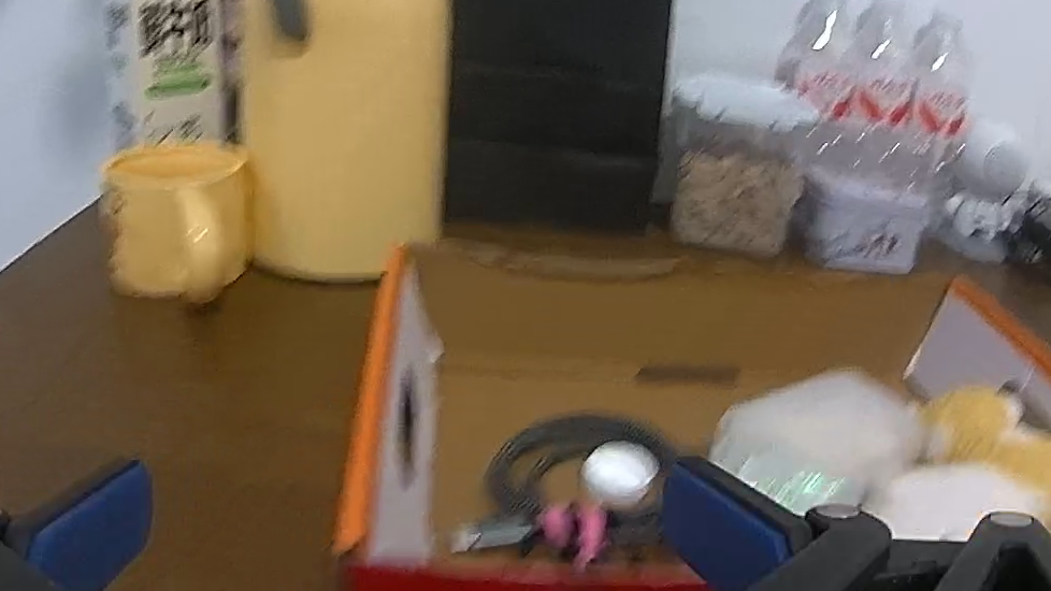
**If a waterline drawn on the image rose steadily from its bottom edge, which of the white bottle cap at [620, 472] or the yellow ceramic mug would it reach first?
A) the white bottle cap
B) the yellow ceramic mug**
A)

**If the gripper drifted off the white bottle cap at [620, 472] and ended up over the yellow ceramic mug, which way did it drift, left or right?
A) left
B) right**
A)

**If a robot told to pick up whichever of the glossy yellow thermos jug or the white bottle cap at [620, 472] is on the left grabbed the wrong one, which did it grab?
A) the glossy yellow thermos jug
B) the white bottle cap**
B)

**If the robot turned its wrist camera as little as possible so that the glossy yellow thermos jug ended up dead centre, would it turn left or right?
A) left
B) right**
A)

